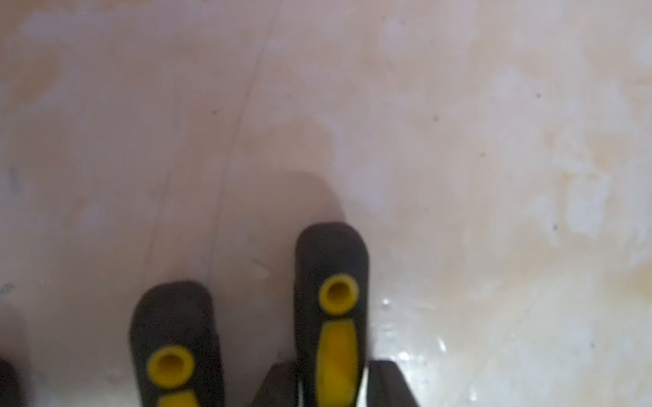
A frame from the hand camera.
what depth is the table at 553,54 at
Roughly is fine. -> 10 cm.
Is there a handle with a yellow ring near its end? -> Yes, more than one
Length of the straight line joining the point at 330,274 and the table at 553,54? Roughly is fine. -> 8 cm.
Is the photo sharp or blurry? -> Blurry
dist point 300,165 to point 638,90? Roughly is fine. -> 9 cm.
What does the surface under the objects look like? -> Pale, mottled beige and slightly shiny
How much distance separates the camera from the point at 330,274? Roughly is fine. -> 8 cm.
